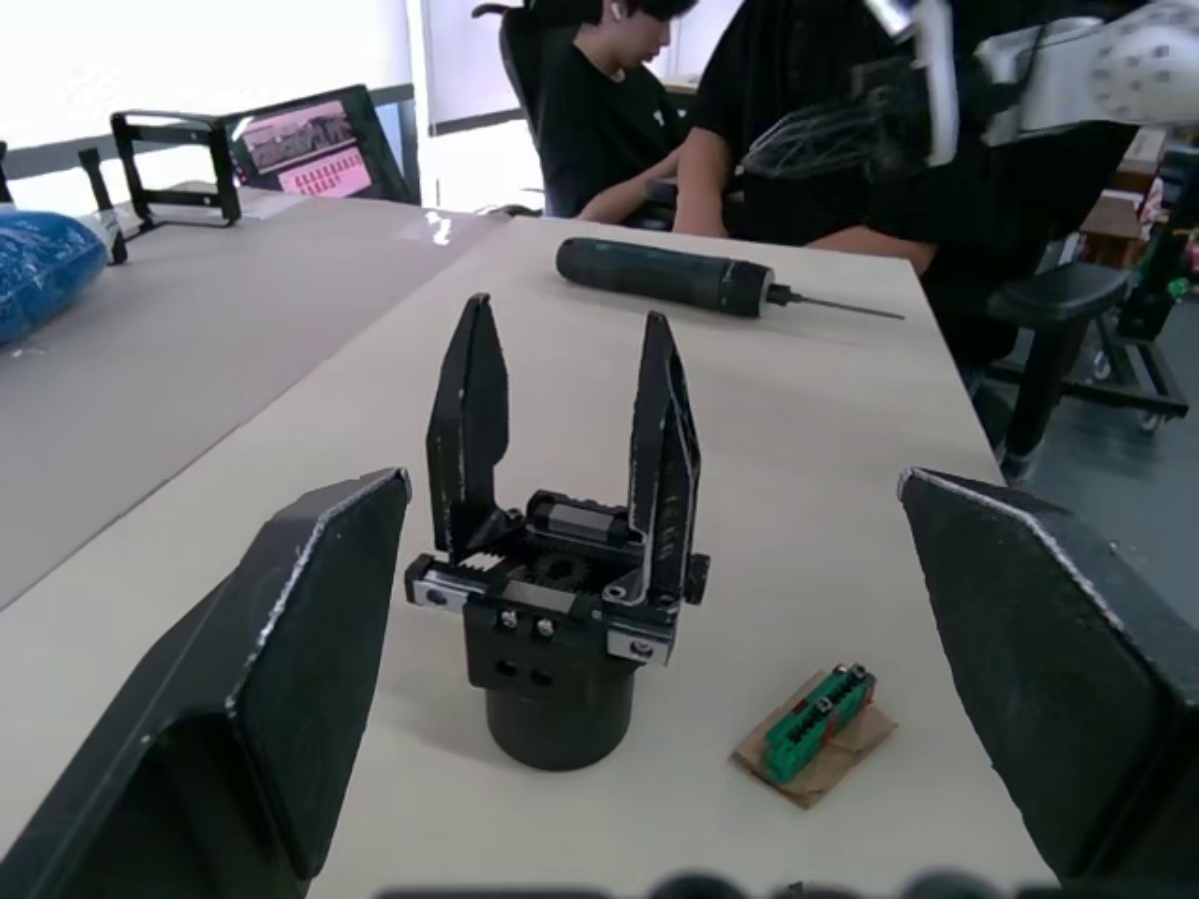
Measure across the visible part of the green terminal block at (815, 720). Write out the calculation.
Physical size ≈ 1.4 cm
Edge pixels: (800, 705), (832, 737)
Apparent size = √((832 - 800)² + (737 - 705)²) = 45 px
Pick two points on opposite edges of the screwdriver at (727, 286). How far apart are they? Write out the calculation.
Physical size ≈ 27.5 cm
Edge pixels: (556, 258), (902, 315)
Apparent size = √((902 - 556)² + (315 - 258)²) = 351 px
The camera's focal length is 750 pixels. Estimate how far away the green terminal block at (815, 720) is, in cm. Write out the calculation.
Depth = focal length · physical size / apparent size = 750 · 1.4 / 45 = 23.3 cm
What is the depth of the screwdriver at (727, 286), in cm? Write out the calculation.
Depth = focal length · physical size / apparent size = 750 · 27.5 / 351 = 58.8 cm
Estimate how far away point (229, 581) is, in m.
0.069
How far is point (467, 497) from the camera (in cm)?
20.0
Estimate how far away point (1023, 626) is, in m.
0.075
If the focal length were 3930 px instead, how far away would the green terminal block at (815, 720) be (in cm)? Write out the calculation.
Depth = focal length · physical size / apparent size = 3930 · 1.4 / 45 = 122.3 cm
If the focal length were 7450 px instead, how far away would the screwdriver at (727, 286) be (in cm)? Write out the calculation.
Depth = focal length · physical size / apparent size = 7450 · 27.5 / 351 = 583.7 cm
